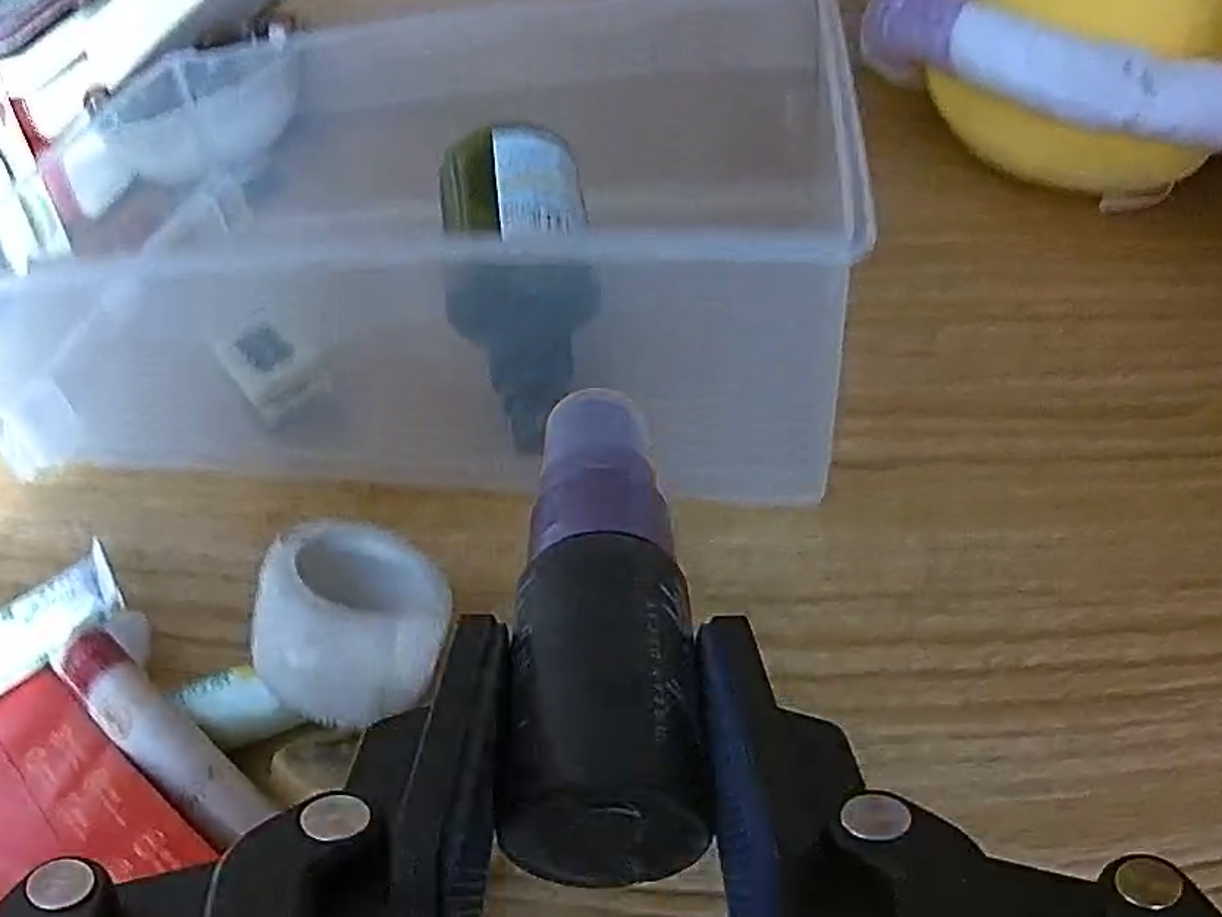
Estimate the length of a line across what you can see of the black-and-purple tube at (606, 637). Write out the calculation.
Physical size ≈ 2.2 cm
Edges: (513, 637), (692, 637)
Size in the image = 692 - 513 = 179 px
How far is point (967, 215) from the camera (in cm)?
29.0
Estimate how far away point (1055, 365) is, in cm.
22.9
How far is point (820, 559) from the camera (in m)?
0.196
